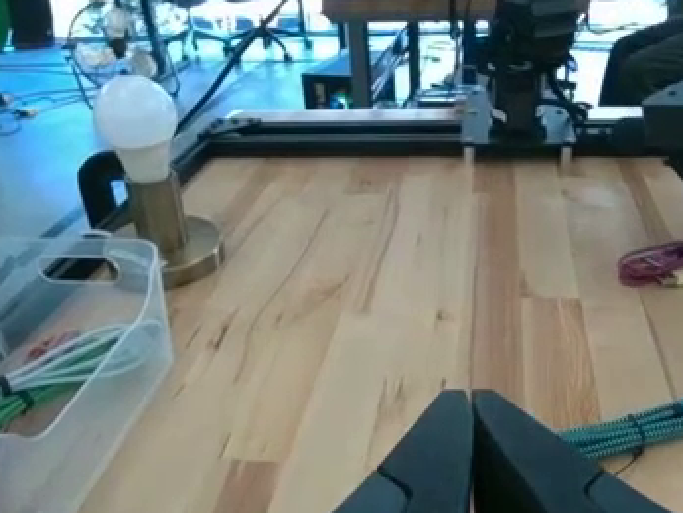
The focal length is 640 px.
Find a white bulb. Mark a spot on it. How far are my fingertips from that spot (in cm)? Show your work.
Where the fingertips would meet: pixel (472, 423), depth ~ 11.0 cm
White bulb: pixel (135, 109), depth ~ 46.2 cm
Ahead = object depth - fingertip depth = 46.2 - 11.0 = 35.2 cm
Right of the fingertips ~ -21.2 cm
Down from the fingertips ~ -16.6 cm
Straight-line distance = sqrt(ahead**2 + right**2 + down**2) = sqrt(35.2**2 + (-21.2)**2 + (-16.6)**2) = 44.3 cm
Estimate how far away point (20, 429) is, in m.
0.37
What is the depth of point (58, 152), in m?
3.39
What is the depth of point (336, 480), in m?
0.34
